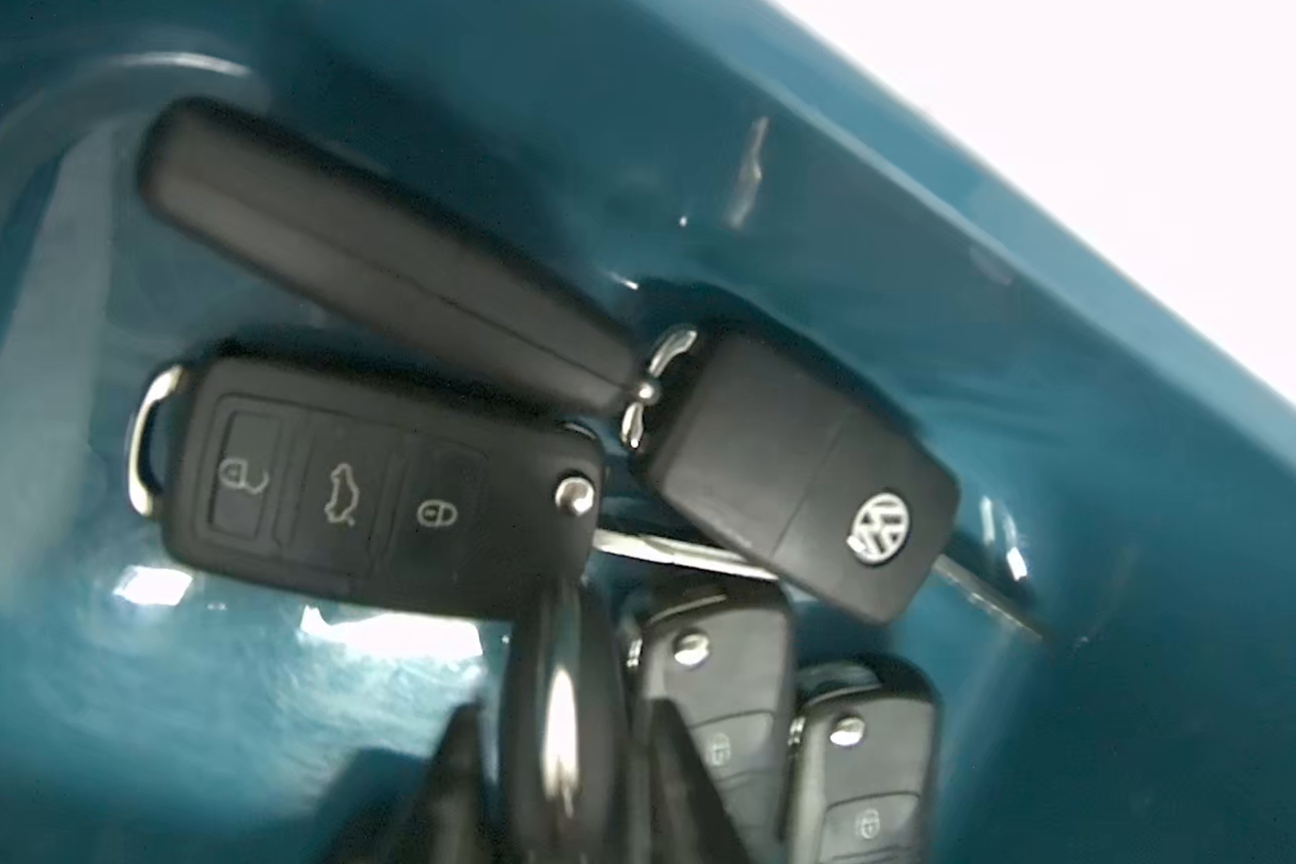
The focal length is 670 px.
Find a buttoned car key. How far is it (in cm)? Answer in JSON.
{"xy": [366, 490], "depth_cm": 9.7}
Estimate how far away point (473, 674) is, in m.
0.123
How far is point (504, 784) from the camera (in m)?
0.072
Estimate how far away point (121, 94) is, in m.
0.092
